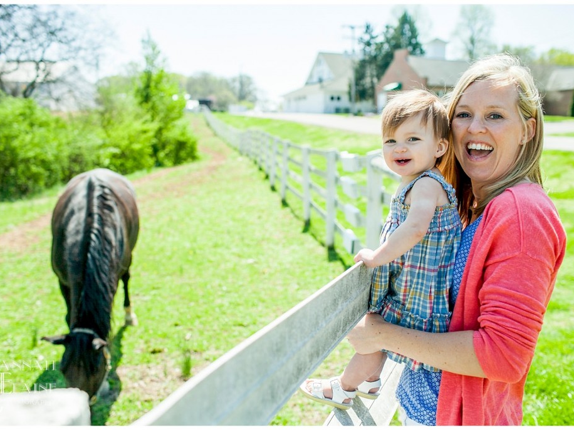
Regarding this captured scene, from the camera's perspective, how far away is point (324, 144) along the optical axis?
16445 millimetres

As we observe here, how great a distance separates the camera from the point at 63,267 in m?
3.76

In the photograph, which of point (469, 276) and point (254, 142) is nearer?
point (469, 276)

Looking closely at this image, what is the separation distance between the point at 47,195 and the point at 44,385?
11.6m

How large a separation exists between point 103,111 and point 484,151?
753 inches

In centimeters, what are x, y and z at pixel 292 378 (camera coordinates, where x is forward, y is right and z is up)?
(94, 1, -36)

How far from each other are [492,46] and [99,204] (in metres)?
42.9

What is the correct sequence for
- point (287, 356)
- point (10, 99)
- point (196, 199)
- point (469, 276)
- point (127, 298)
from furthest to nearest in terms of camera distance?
point (10, 99) → point (196, 199) → point (127, 298) → point (469, 276) → point (287, 356)

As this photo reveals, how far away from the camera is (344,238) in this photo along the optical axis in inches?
219

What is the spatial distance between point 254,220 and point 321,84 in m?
50.2

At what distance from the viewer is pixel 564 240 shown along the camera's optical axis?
3.91ft

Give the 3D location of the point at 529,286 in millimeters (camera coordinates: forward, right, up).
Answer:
(1093, 612, -180)

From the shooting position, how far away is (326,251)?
631cm

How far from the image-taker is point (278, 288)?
5237 millimetres

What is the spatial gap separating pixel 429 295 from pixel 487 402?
1.14 feet

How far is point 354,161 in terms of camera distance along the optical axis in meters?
5.00

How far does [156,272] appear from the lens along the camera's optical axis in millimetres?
6079

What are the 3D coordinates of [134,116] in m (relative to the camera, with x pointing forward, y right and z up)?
(19.43, -7.00, 4.51)

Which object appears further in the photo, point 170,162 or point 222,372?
point 170,162

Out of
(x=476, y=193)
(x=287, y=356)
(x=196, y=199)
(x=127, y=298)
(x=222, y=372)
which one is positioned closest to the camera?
(x=222, y=372)

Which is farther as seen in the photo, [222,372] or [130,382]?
[130,382]

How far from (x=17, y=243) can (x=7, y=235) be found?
0.88m

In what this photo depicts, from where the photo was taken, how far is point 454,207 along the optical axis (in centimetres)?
150
